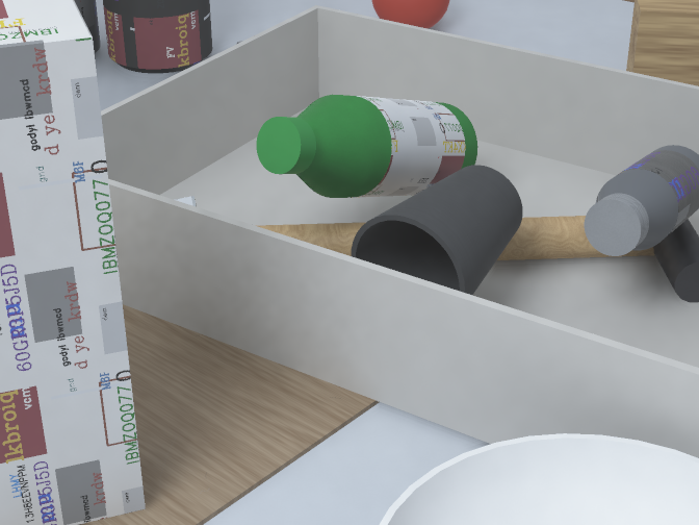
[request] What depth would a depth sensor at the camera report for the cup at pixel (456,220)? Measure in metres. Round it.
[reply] It's 0.61 metres away.
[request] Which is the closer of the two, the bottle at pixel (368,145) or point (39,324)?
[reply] It's point (39,324).
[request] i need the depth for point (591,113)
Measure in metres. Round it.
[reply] It's about 0.81 metres away.
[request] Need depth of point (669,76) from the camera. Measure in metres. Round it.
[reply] Approximately 0.94 metres.
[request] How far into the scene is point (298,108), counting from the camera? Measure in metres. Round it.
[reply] Approximately 0.91 metres.
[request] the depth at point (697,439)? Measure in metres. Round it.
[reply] Point (697,439) sits about 0.52 metres away.
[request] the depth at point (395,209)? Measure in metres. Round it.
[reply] It's 0.61 metres away.
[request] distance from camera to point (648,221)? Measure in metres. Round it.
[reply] Depth: 0.62 metres.
